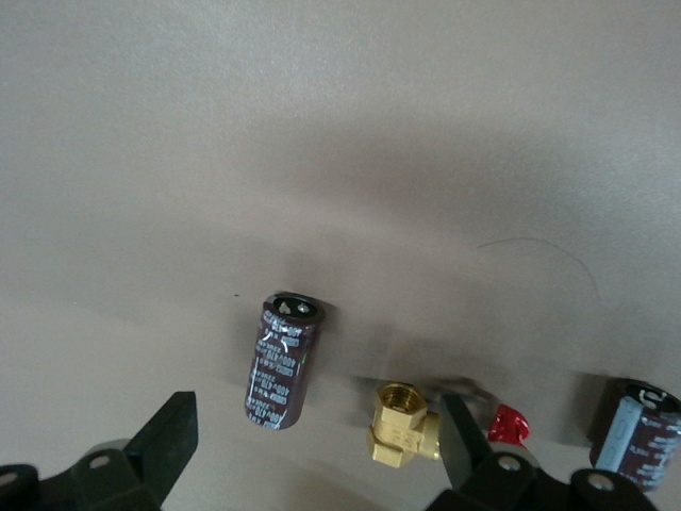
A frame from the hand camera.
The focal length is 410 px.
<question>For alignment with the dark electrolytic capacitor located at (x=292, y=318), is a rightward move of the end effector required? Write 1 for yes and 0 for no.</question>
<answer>0</answer>
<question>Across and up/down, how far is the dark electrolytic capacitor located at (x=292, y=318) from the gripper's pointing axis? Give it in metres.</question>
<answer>The sideways and vertical offset from the gripper's axis to the dark electrolytic capacitor located at (x=292, y=318) is 0.01 metres to the left and 0.03 metres up.</answer>
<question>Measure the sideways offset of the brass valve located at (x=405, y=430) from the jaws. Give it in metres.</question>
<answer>0.04 metres to the right, roughly.</answer>
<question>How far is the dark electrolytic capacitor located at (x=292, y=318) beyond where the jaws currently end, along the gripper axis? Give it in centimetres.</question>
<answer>The dark electrolytic capacitor located at (x=292, y=318) is 2 centimetres ahead.</answer>
